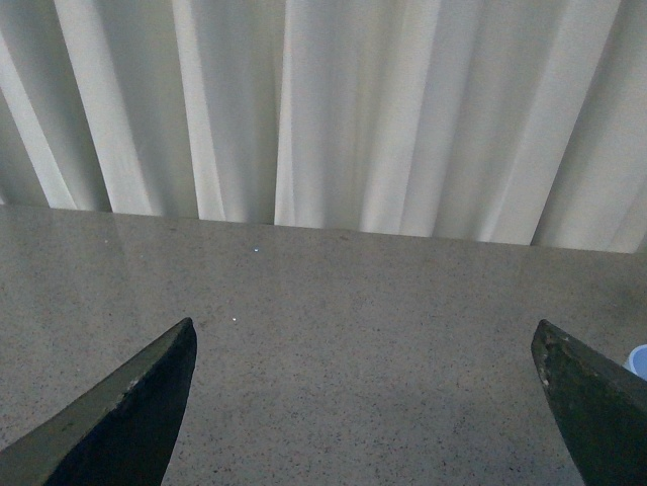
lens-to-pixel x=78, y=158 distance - 687 millimetres
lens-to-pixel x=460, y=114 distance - 571 millimetres
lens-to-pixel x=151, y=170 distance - 671 millimetres
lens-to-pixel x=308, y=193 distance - 656 millimetres
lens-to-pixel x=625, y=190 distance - 596 millimetres
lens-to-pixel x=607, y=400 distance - 76 millimetres
